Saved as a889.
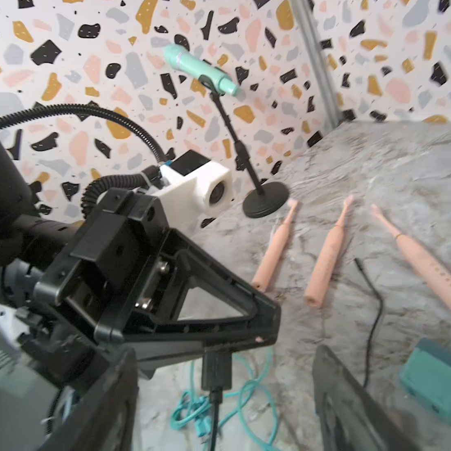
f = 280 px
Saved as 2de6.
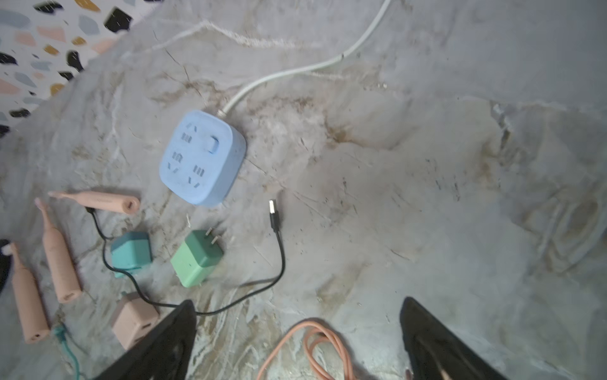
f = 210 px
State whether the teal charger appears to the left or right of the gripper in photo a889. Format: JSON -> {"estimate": "right"}
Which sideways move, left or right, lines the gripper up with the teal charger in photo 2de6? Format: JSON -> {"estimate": "left"}
